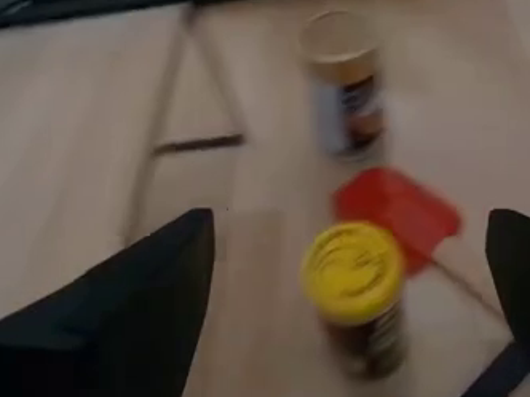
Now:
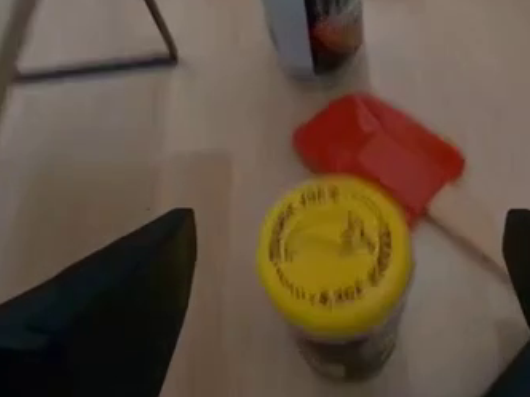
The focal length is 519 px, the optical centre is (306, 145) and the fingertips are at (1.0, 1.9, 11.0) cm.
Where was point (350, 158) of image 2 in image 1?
[373, 215]
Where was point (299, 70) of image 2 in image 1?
[336, 150]
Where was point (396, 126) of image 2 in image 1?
[409, 191]
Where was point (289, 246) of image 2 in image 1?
[321, 264]
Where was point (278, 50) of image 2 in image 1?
[320, 136]
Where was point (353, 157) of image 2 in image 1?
[376, 214]
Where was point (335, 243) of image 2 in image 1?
[352, 262]
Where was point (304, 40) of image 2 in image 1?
[339, 129]
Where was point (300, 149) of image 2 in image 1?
[335, 208]
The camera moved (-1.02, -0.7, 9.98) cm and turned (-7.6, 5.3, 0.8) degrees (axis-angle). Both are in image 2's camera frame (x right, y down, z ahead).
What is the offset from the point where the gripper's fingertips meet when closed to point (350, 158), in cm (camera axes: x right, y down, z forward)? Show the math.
Match in image 1: (373, 215)
Lens distortion: small
With the camera's turn undone = (373, 215) rotated by (7.6, -5.3, -0.8) degrees = (325, 145)
Parallax in x = 325 - 350 = -25 px
Pixels from centre = 325 - 306 = 19 px
Depth = (focal length * move right - pixels from centre * move ahead) / parallax = (519 * (-1.02) - 19 * 9.98) / (-25) = (-529.38 - 189.62) / (-25) = -719 / (-25) = 28.8 cm
Right of the camera = (x - centre x) * depth / focal length = (350 - 306) * 28.8 / 519 = 2.4 cm
Down from the camera = (y - centre y) * depth / focal length = (158 - 145) * 28.8 / 519 = 0.7 cm
Offset = (right, down, depth) - fingertips = (2.4, 0.7, 28.8) - (1.0, 1.9, 11.0) = (1.4, -1.2, 17.8) cm
If I closed now, would that point be between the fingertips? no
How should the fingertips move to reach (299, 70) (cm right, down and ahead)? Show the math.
Match in image 1: (336, 150)
Lens distortion: small, but there's too little parallax to triangulate reliably
Estimated depth: about 31.8 cm
Right of the camera = (x - centre x) * depth / focal length = (299 - 306) * 31.8 / 519 = -0.4 cm
Down from the camera = (y - centre y) * depth / focal length = (70 - 145) * 31.8 / 519 = -4.6 cm
Offset = (right, down, depth) - fingertips = (-0.4, -4.6, 31.8) - (1.0, 1.9, 11.0) = (-1.4, -6.5, 20.8) cm
If I closed now, would that point be between the fingertips? no
